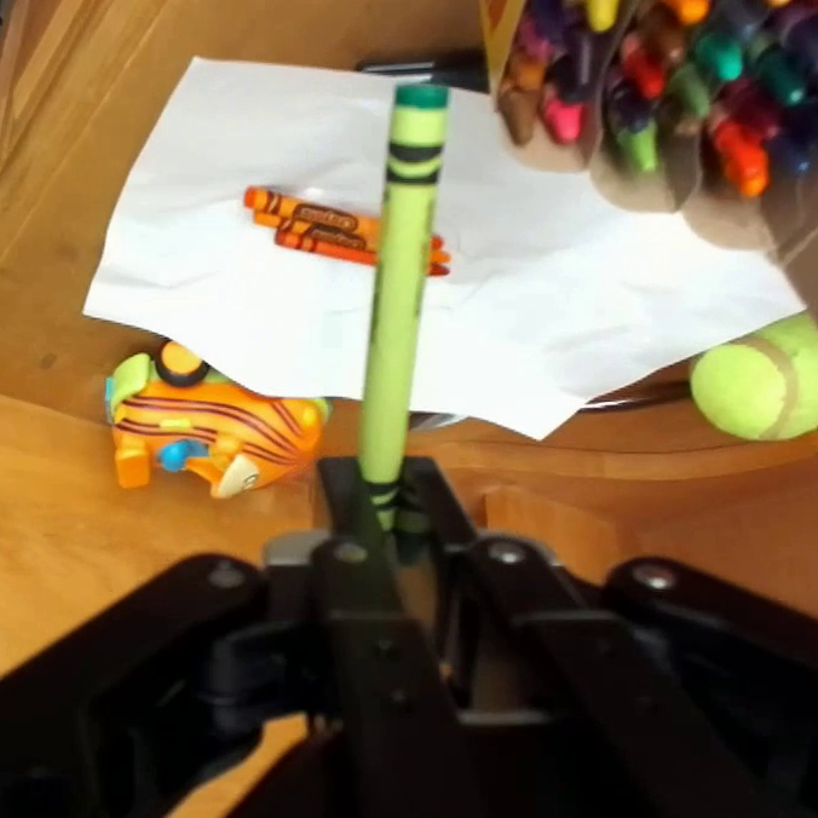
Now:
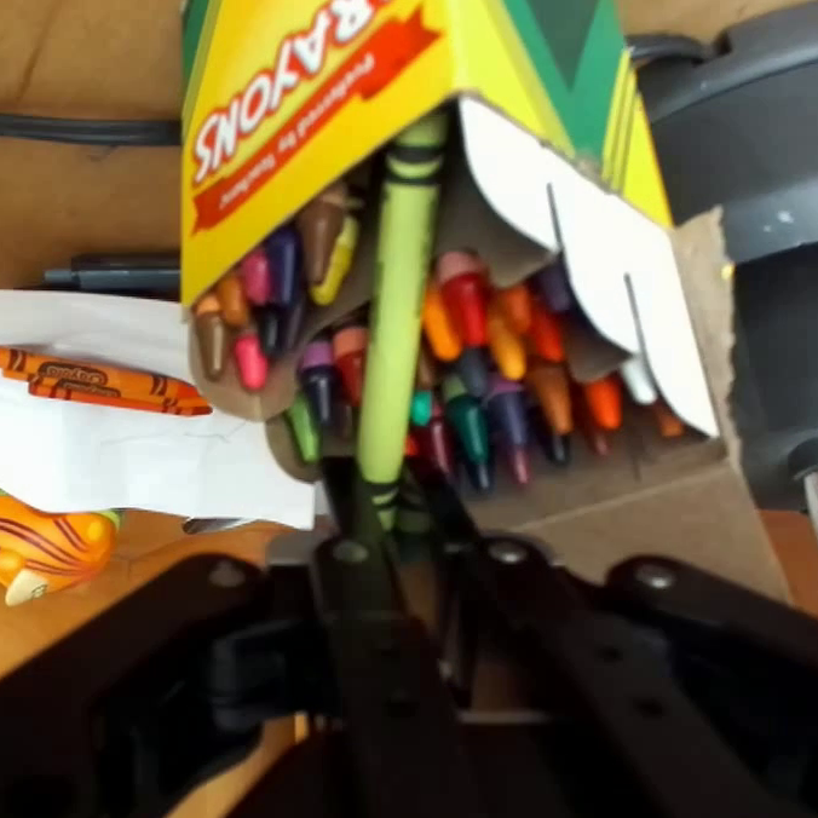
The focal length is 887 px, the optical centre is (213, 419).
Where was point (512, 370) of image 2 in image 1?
out of view
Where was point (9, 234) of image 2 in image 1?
[298, 38]
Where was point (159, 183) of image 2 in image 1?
out of view
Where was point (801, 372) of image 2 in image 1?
out of view
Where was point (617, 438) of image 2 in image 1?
out of view
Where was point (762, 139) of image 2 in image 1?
out of view
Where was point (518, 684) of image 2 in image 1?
on the gripper
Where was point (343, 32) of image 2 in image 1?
out of view
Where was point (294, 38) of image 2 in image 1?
out of view
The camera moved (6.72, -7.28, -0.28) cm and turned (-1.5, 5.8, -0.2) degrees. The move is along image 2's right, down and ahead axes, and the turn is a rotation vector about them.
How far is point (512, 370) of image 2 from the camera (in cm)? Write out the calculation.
Same point in image 1: out of view, so can't triangulate
Depth by eye ≈ 14.6 cm
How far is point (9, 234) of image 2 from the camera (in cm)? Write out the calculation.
Same point in image 1: (298, 38)
Lens distortion: small
Corrected for the turn = (298, 38) rotated by (1.5, -5.8, 0.2) degrees = (210, 12)
Disparity in y = 12 − 234 = -222 px
Pixels from centre = 12 − 419 = -407 px
Depth = (focal length × move down − pixels from centre × move ahead) ÷ disparity = (887 × (-7.28) − (-407) × (-0.28)) ÷ (-222) = (-6457.36 − 113.96) ÷ (-222) = -6571.32 ÷ (-222) = 29.6 cm
